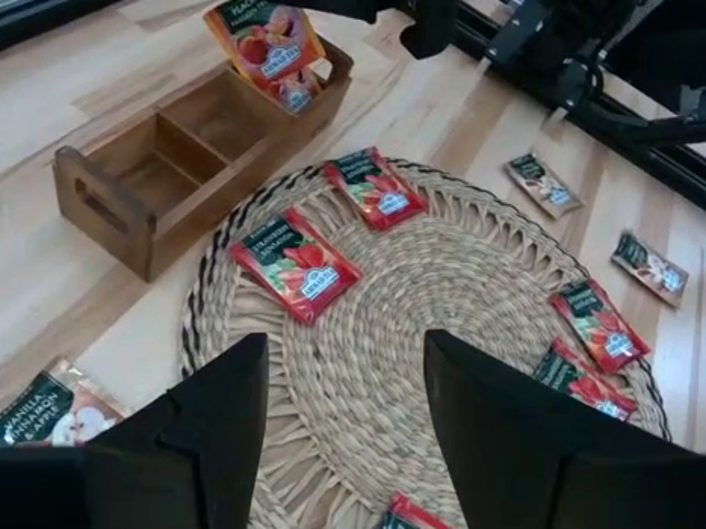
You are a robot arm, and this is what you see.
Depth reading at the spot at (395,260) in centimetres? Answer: I'd estimate 39 cm.
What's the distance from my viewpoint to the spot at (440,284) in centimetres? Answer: Approximately 40 cm.
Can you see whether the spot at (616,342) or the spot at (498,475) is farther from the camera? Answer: The spot at (616,342) is further.
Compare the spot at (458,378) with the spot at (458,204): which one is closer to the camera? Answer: The spot at (458,378) sits closer.
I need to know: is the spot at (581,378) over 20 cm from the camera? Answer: yes
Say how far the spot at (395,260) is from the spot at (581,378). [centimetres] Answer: That's roughly 17 cm.
